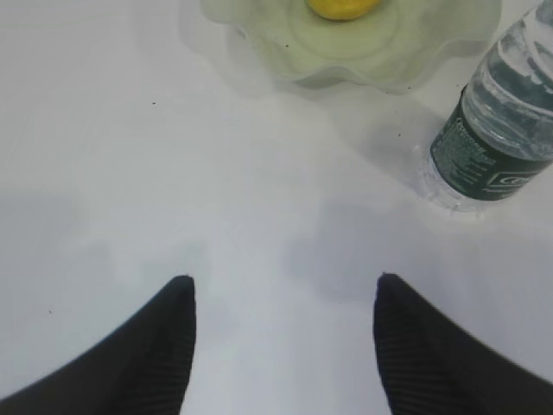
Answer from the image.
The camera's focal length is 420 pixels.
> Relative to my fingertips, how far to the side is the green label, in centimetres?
right 10.8 cm
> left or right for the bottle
right
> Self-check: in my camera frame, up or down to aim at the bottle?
up
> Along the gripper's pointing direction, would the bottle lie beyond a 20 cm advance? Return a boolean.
false
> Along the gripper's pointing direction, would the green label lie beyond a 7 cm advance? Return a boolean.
true
